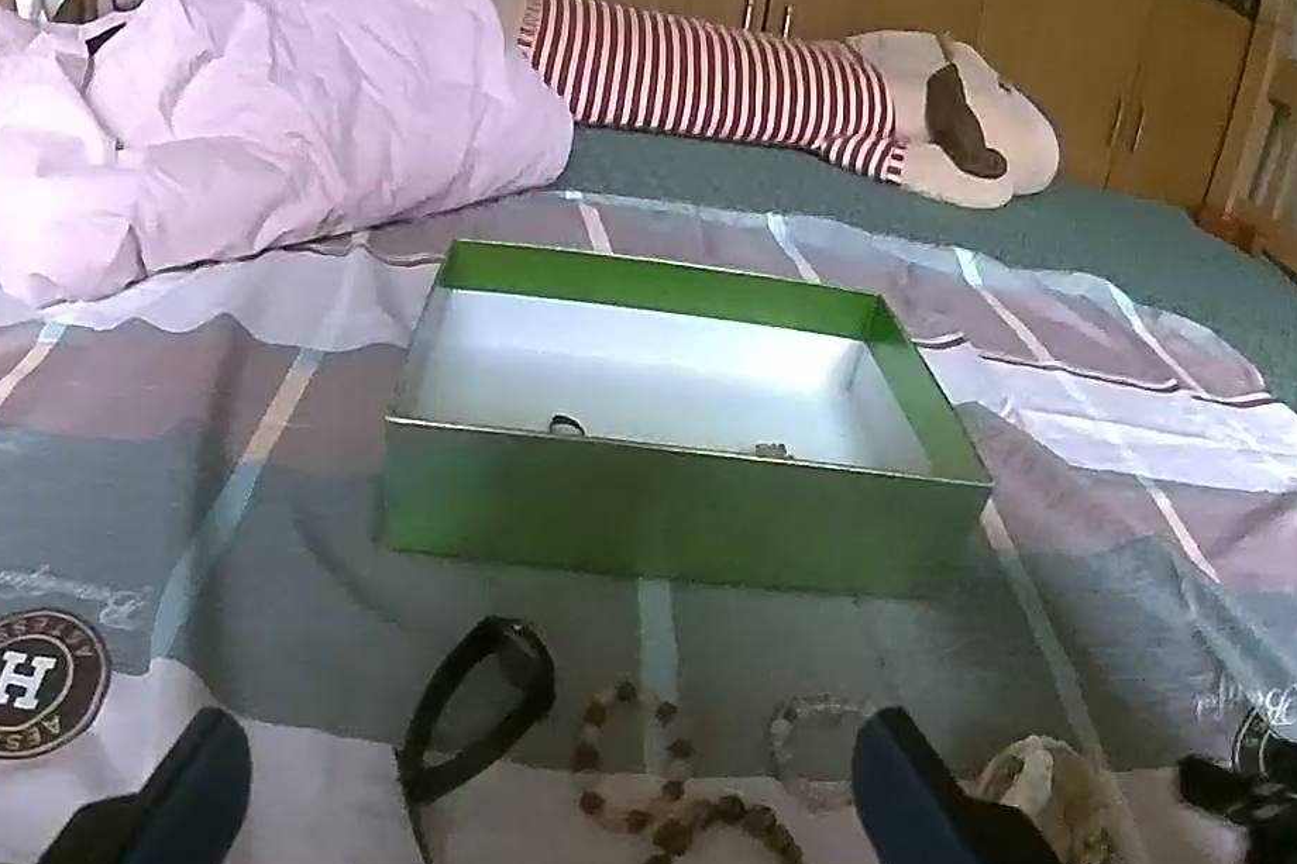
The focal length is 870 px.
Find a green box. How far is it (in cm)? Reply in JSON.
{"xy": [684, 365], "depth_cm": 54.9}
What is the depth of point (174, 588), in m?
0.335
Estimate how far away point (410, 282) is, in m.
0.616
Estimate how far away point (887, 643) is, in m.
0.379
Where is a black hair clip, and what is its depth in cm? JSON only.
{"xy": [527, 665], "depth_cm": 33.6}
